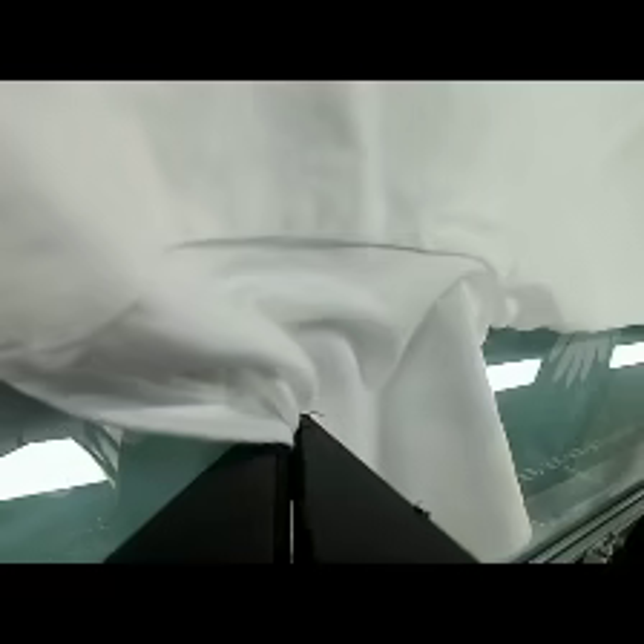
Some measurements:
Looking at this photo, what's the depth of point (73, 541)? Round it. 16cm.
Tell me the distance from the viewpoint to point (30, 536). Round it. 16cm.
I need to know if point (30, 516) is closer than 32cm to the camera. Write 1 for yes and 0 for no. 1
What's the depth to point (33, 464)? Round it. 15cm.
